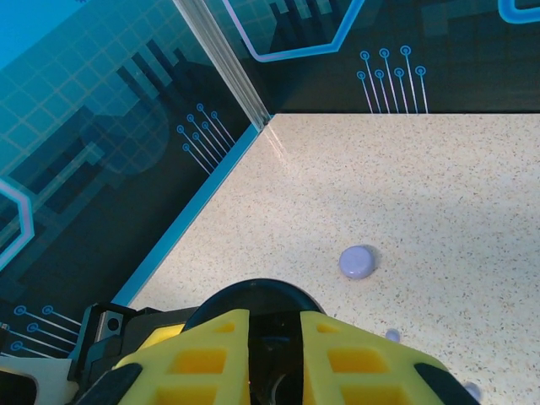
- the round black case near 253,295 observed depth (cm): 9.9
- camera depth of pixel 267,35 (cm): 67.8
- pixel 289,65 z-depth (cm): 70.6
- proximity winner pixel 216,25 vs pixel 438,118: pixel 438,118
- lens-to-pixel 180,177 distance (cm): 77.2
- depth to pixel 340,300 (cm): 45.5
